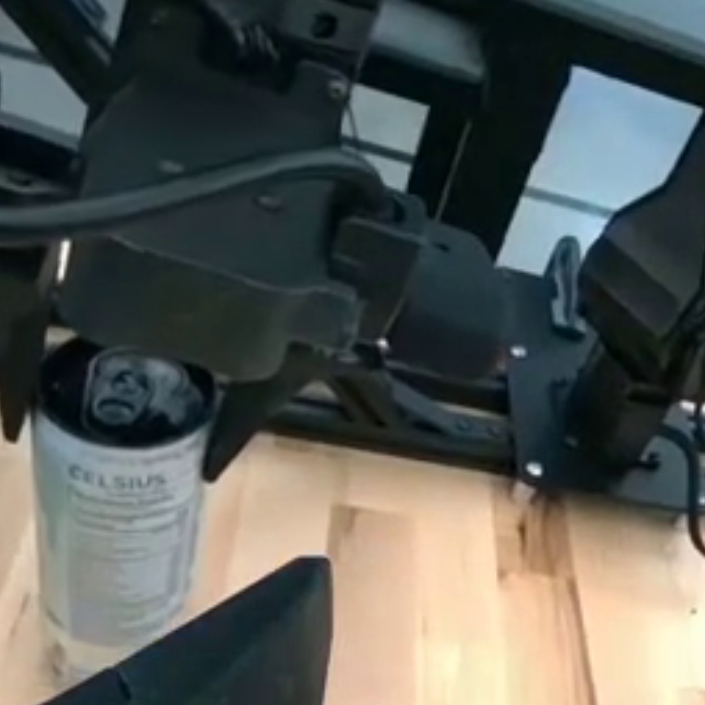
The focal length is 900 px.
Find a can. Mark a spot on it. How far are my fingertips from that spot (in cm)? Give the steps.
Where the fingertips would meet: at (575, 586), depth ≈ 10.9 cm
Can: at (123, 403), depth ≈ 27.9 cm
Ahead = object depth - fingertip depth = 27.9 - 10.9 = 17.0 cm
Right of the fingertips ≈ -12.4 cm
Down from the fingertips ≈ -2.8 cm
Total distance = √(ahead² + right² + down²) = √(17.0² + (-12.4)² + (-2.8)²) = 21.2 cm
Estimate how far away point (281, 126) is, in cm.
21.0
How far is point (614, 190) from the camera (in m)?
2.800
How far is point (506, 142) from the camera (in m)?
0.874
